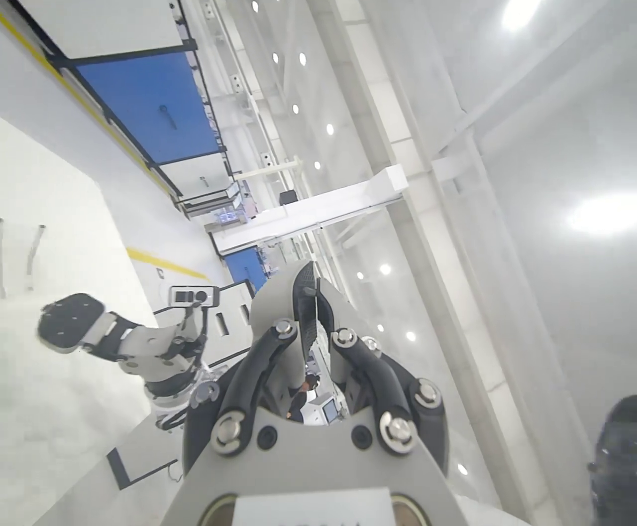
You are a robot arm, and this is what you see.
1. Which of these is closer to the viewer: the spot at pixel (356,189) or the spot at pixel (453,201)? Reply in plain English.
Between the spot at pixel (356,189) and the spot at pixel (453,201), the one more in the foreground is the spot at pixel (453,201).
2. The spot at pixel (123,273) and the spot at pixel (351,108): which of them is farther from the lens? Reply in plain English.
Ranking the spot at pixel (123,273) and the spot at pixel (351,108) by depth, the farther comes out as the spot at pixel (351,108).
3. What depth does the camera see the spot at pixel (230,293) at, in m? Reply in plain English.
From the lens, the spot at pixel (230,293) is about 1.13 m away.
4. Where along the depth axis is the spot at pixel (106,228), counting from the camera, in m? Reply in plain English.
The camera sees the spot at pixel (106,228) at a depth of 0.53 m.
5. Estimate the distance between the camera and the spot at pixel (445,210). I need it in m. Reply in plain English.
The picture puts the spot at pixel (445,210) at a depth of 2.96 m.
